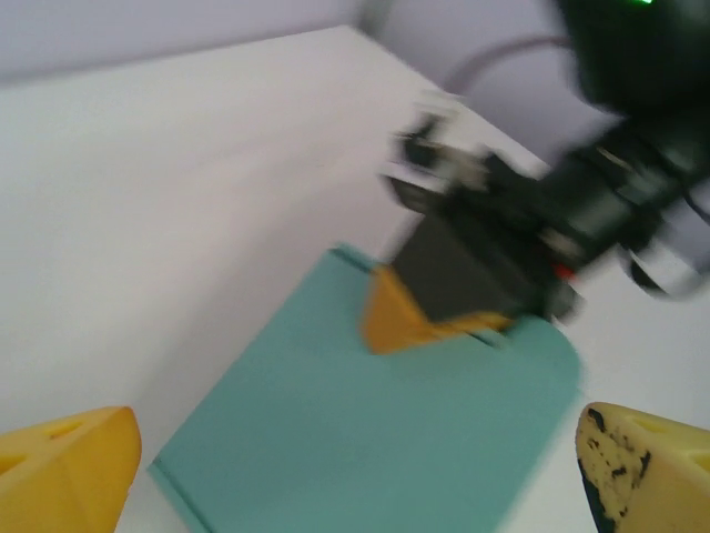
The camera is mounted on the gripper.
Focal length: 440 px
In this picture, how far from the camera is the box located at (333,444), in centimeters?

The box located at (333,444) sits about 20.9 cm away.

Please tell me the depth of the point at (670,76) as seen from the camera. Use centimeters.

The depth is 17.6 cm.

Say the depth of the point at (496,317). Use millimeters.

Its depth is about 192 mm.

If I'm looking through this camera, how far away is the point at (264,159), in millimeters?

434 mm, roughly.

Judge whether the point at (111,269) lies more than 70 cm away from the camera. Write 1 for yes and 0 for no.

0

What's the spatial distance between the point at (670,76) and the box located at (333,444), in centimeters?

I'd say 21.7 cm.

